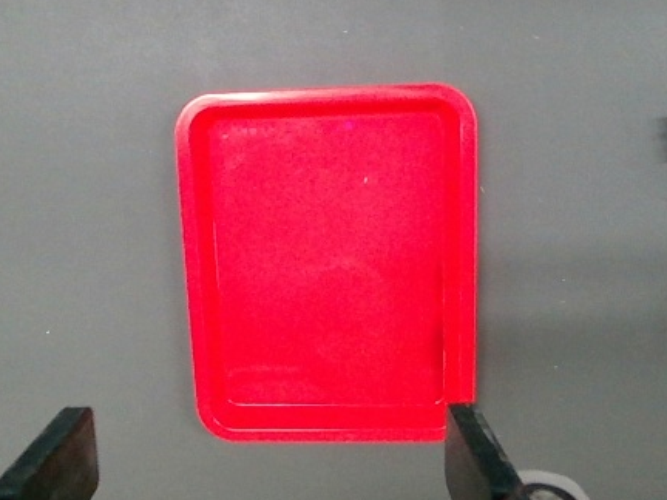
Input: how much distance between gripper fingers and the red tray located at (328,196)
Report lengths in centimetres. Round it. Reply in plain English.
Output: roughly 41 cm
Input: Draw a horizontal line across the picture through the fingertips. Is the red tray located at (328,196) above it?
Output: yes
